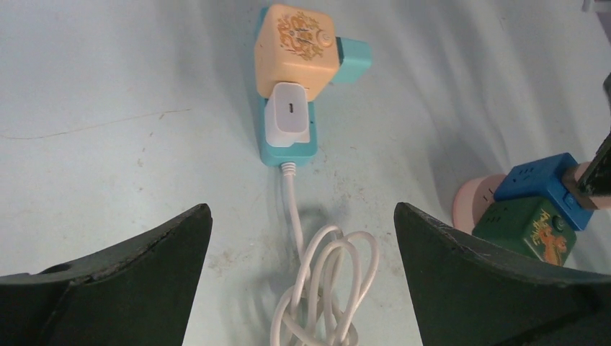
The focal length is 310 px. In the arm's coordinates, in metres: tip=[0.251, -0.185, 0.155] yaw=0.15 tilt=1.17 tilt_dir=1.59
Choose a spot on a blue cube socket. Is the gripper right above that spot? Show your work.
Blue cube socket: at (533, 179)
Going straight down, the gripper lands at: (257, 233)
Gap right in the picture ~ 0.258 m
Gap up in the picture ~ 0.051 m
Picture right, in the arm's axes = (cos(yaw), sin(yaw)) = (cos(0.15), sin(0.15)) = (0.989, 0.149)
Picture up, in the arm's axes = (-sin(yaw), cos(yaw)) = (-0.149, 0.989)
Move = gap right * picture right + gap up * picture up = 0.258 * (0.989, 0.149) + 0.051 * (-0.149, 0.989) = (0.248, 0.089) m
New position = tip + move = (0.251, -0.185) + (0.248, 0.089) = (0.499, -0.096) m
Length of the move = sqrt(0.248**2 + 0.089**2) = 0.263 m
Lined up (within 0.02 m)? 0.263 >= 0.02, so no
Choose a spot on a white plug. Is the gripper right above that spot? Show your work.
White plug: at (287, 117)
Going straight down, the gripper lands at: (257, 233)
Gap right in the picture ~ 0.009 m
Gap up in the picture ~ 0.085 m
Picture right, in the arm's axes = (cos(yaw), sin(yaw)) = (cos(0.15), sin(0.15)) = (0.989, 0.149)
Picture up, in the arm's axes = (-sin(yaw), cos(yaw)) = (-0.149, 0.989)
Move = gap right * picture right + gap up * picture up = 0.009 * (0.989, 0.149) + 0.085 * (-0.149, 0.989) = (-0.004, 0.085) m
New position = tip + move = (0.251, -0.185) + (-0.004, 0.085) = (0.247, -0.100) m
Length of the move = sqrt((-0.004)**2 + 0.085**2) = 0.085 m
Lined up (within 0.02 m)? 0.085 >= 0.02, so no
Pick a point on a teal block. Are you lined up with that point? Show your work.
Teal block: at (355, 50)
Going straight down, the gripper lands at: (257, 233)
Gap right in the picture ~ 0.072 m
Gap up in the picture ~ 0.161 m
Picture right, in the arm's axes = (cos(yaw), sin(yaw)) = (cos(0.15), sin(0.15)) = (0.989, 0.149)
Picture up, in the arm's axes = (-sin(yaw), cos(yaw)) = (-0.149, 0.989)
Move = gap right * picture right + gap up * picture up = 0.072 * (0.989, 0.149) + 0.161 * (-0.149, 0.989) = (0.047, 0.170) m
New position = tip + move = (0.251, -0.185) + (0.047, 0.170) = (0.298, -0.015) m
Length of the move = sqrt(0.047**2 + 0.170**2) = 0.176 m
Lined up (within 0.02 m)? 0.176 >= 0.02, so no
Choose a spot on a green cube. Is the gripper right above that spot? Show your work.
Green cube: at (522, 225)
Going straight down, the gripper lands at: (257, 233)
Gap right in the picture ~ 0.221 m
Gap up in the picture ~ 0.005 m
Picture right, in the arm's axes = (cos(yaw), sin(yaw)) = (cos(0.15), sin(0.15)) = (0.989, 0.149)
Picture up, in the arm's axes = (-sin(yaw), cos(yaw)) = (-0.149, 0.989)
Move = gap right * picture right + gap up * picture up = 0.221 * (0.989, 0.149) + 0.005 * (-0.149, 0.989) = (0.218, 0.038) m
New position = tip + move = (0.251, -0.185) + (0.218, 0.038) = (0.469, -0.147) m
Length of the move = sqrt(0.218**2 + 0.038**2) = 0.221 m
Lined up (within 0.02 m)? 0.221 >= 0.02, so no
